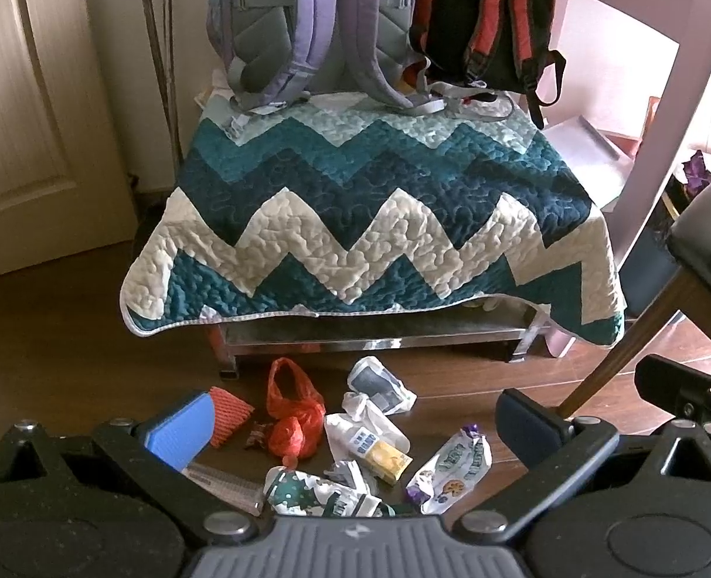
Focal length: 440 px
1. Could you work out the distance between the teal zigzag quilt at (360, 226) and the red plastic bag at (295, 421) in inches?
Approximately 14.0 inches
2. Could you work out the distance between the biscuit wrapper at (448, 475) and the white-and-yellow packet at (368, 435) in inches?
Approximately 5.9 inches
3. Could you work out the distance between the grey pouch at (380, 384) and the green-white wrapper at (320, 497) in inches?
Approximately 9.3 inches
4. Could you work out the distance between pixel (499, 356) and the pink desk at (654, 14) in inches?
Approximately 27.6 inches
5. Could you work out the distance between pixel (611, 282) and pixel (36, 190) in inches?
Approximately 47.1 inches
